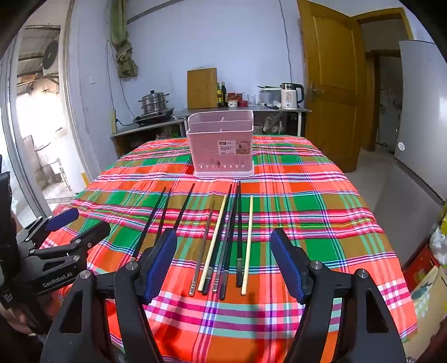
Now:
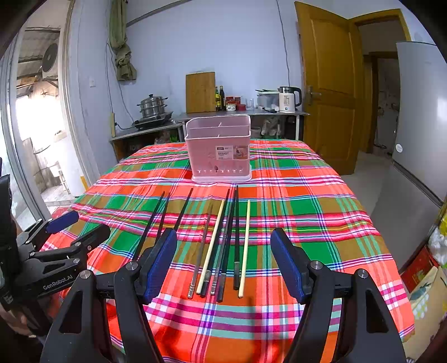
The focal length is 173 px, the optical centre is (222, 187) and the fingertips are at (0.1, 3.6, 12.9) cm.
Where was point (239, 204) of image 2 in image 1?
[241, 199]
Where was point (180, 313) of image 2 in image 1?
[181, 312]
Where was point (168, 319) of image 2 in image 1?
[169, 317]
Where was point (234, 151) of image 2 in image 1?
[236, 146]
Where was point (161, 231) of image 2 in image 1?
[162, 227]
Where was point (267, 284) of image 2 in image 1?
[270, 282]
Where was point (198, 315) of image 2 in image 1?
[200, 313]
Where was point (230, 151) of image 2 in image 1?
[233, 146]
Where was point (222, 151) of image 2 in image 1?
[224, 146]
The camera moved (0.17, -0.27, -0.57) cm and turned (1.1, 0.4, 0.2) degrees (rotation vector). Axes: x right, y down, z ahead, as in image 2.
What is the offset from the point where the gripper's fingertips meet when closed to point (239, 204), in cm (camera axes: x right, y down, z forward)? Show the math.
Same point in image 1: (241, 199)
Lens distortion: small
Without the rotation = (241, 199) rotated by (-1.1, -0.4, -0.2) degrees = (240, 202)
Shift in y = 202 - 204 = -2 px, too small to triangulate
Estimated depth ≈ 32.8 cm
Right of the camera = (x - centre x) * depth / focal length = (239 - 222) * 32.8 / 173 = 3.2 cm
Down from the camera = (y - centre y) * depth / focal length = (204 - 187) * 32.8 / 173 = 3.2 cm
Offset = (right, down, depth) - fingertips = (3.2, 3.2, 32.8) - (0.1, 3.6, 12.9) = (3.1, -0.4, 19.9) cm
Between the fingers? no
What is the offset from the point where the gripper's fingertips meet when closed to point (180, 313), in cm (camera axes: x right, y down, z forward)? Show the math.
Same point in image 1: (181, 312)
Lens distortion: too large to triangulate
Estimated depth ≈ 15.4 cm
Right of the camera ≈ -4.8 cm
Down from the camera ≈ 14.5 cm
Offset = (right, down, depth) - fingertips = (-4.8, 14.5, 15.4) - (0.1, 3.6, 12.9) = (-4.9, 10.9, 2.5) cm
Between the fingers? no
